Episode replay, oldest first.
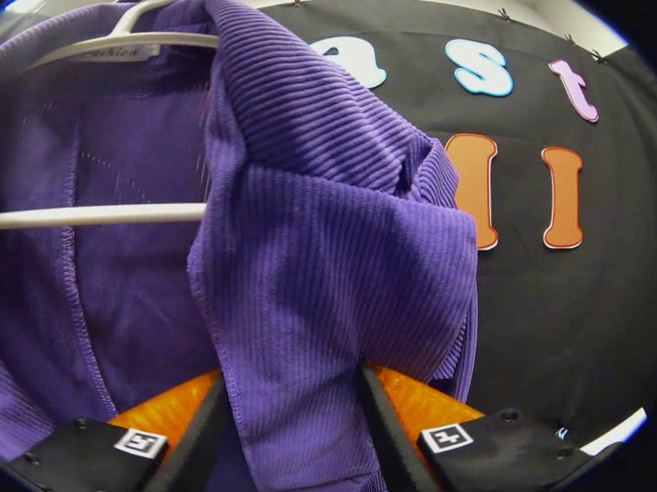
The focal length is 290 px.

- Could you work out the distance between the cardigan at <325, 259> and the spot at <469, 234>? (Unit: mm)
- 71 millimetres
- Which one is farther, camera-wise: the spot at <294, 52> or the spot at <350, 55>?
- the spot at <350, 55>
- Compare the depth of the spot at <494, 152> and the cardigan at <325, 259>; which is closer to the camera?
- the cardigan at <325, 259>
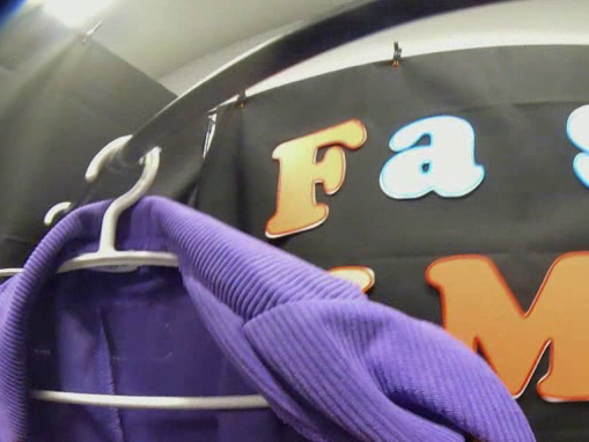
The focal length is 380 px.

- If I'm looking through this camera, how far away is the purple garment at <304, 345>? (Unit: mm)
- 112 millimetres
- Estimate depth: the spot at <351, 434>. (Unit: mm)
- 103 millimetres
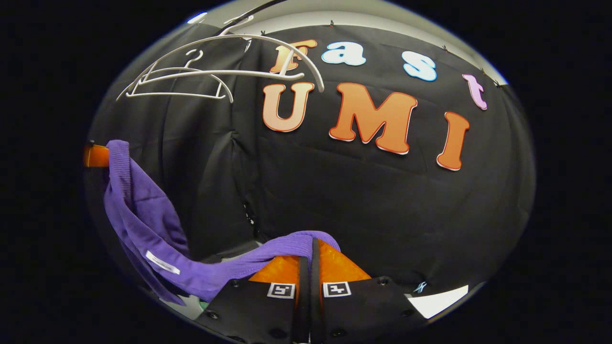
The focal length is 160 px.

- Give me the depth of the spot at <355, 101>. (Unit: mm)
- 595 millimetres
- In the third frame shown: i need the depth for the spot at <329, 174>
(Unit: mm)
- 741 millimetres
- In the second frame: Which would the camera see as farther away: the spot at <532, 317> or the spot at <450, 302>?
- the spot at <450, 302>
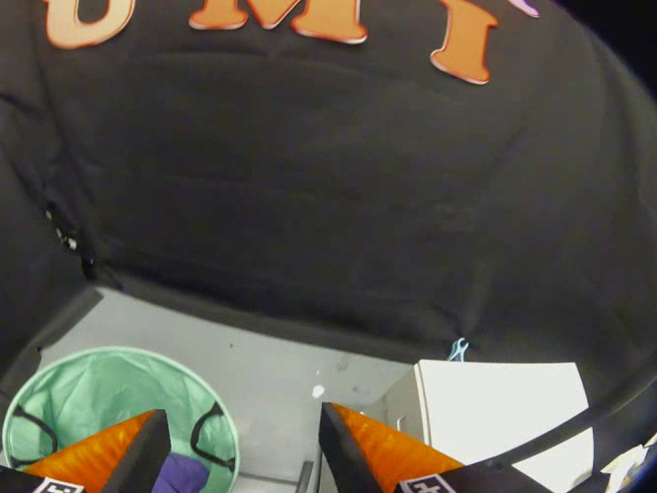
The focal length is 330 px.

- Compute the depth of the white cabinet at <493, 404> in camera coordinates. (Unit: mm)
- 447 millimetres
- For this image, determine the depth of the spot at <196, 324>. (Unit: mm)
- 1114 millimetres
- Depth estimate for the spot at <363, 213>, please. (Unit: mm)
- 818 millimetres
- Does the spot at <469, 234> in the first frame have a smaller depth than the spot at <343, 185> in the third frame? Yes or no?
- yes
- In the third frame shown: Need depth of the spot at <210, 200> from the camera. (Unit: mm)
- 979 millimetres
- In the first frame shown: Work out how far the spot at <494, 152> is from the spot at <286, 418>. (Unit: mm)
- 742 millimetres
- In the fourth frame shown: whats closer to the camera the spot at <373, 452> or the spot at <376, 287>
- the spot at <373, 452>
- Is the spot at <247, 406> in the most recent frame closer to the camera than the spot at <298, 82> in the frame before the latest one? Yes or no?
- no
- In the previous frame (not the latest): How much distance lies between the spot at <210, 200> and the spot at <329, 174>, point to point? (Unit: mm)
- 901 millimetres
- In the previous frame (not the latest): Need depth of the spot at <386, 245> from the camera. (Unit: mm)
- 703 millimetres
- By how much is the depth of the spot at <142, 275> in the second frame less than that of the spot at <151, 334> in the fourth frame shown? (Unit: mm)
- 779 millimetres
